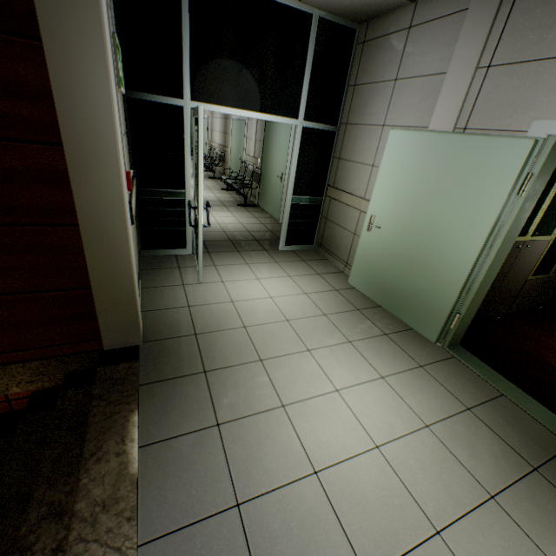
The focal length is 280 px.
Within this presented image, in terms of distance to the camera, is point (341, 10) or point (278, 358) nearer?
point (278, 358)

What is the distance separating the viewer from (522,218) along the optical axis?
2.42m

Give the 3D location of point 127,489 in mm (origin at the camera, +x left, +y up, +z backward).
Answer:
(829, -1164, -1529)

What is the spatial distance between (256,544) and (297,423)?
2.38ft

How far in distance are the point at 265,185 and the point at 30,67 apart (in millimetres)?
5965

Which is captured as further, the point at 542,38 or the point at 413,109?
the point at 413,109

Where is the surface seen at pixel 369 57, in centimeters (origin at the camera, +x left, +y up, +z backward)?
(-122, 293, -370)

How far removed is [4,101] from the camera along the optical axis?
59.4 inches

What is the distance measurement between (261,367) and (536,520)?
198cm

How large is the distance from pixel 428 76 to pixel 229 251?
3409mm

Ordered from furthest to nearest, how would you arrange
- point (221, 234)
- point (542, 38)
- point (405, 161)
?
1. point (221, 234)
2. point (405, 161)
3. point (542, 38)

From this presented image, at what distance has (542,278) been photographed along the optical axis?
3.71m

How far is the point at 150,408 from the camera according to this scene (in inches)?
77.6

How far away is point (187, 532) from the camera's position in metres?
1.40

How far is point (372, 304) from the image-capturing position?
370cm

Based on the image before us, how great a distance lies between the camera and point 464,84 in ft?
8.63

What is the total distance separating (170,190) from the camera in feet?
12.6

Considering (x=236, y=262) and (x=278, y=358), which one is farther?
(x=236, y=262)

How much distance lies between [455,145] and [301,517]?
318cm

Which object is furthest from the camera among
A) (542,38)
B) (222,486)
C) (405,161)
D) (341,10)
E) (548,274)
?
(548,274)

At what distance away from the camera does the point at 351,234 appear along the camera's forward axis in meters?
4.30

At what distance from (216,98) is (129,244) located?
2.55 metres

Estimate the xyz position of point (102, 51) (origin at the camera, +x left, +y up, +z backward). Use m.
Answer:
(0.97, 1.26, -1.55)
